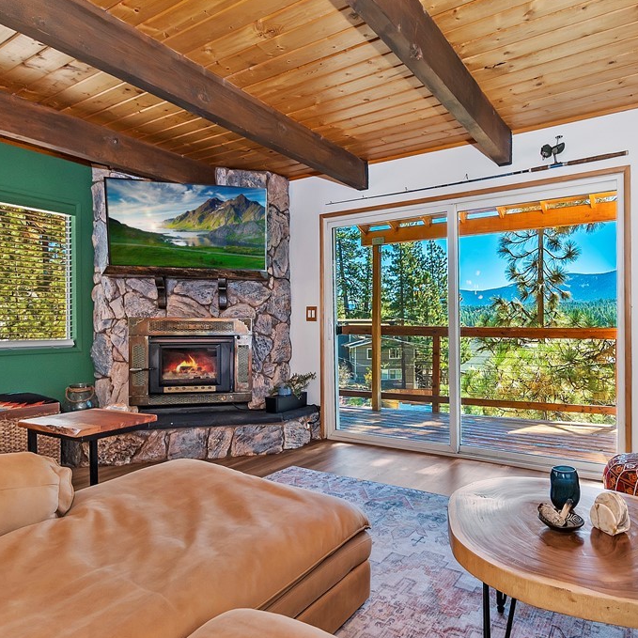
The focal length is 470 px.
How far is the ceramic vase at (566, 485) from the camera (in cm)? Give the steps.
Edges: (559, 465), (559, 510)
Real size ≈ 15.2 cm
Size in the image = 510 - 465 = 45 px
Depth = focal length * real size / size in the image = 470 * 15.2 / 45 = 158.8 cm
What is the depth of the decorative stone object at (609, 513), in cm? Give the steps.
Edges: (611, 490), (611, 536)
Real size ≈ 14.6 cm
Size in the image = 536 - 490 = 46 px
Depth = focal length * real size / size in the image = 470 * 14.6 / 46 = 149.2 cm
